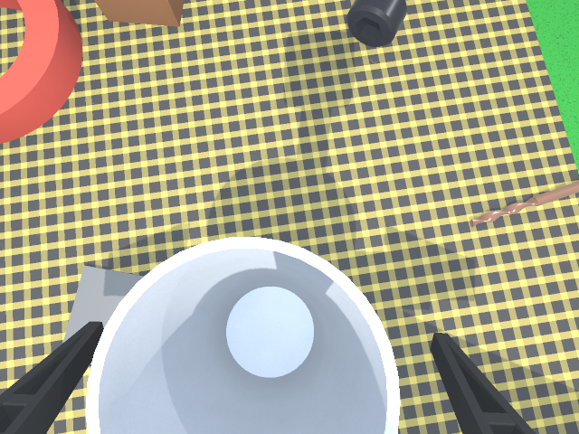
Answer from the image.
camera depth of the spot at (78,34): 22.9 cm
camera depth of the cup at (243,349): 19.5 cm
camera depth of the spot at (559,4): 126.1 cm
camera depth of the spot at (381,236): 20.9 cm
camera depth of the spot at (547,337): 19.9 cm
